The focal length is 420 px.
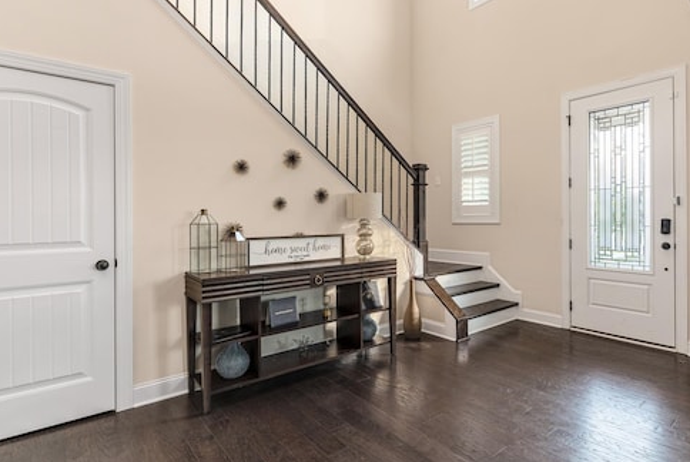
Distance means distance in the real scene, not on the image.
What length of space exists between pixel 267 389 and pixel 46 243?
65.4 inches

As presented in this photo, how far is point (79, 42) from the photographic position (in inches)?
105

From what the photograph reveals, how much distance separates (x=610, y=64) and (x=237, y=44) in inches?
152

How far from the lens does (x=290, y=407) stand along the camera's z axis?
281 centimetres

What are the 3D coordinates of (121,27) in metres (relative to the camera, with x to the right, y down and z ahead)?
(-1.42, -1.31, 2.79)

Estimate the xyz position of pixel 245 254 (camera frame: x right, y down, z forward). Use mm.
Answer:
(-712, 167, 3170)

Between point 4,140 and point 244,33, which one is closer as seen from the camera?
point 4,140

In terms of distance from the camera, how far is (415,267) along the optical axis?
4.33 metres

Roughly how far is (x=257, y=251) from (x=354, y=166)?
2587 millimetres

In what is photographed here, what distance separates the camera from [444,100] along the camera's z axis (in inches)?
219

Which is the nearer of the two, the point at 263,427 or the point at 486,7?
the point at 263,427

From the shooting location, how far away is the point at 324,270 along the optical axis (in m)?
3.25

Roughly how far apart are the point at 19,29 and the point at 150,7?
739 millimetres

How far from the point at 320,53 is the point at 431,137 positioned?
187 cm

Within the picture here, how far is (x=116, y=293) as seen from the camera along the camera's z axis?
2.82 metres

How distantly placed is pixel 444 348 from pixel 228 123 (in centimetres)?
265

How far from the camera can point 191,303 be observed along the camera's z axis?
299 centimetres

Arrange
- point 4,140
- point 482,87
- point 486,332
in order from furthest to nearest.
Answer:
point 482,87 > point 486,332 > point 4,140

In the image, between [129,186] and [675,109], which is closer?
[129,186]

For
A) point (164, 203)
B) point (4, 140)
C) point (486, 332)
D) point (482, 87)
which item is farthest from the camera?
point (482, 87)

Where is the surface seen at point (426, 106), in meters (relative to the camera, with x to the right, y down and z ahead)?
(1.19, -1.79, 5.84)

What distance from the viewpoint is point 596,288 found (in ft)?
13.0

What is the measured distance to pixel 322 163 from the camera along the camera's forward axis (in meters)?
3.64
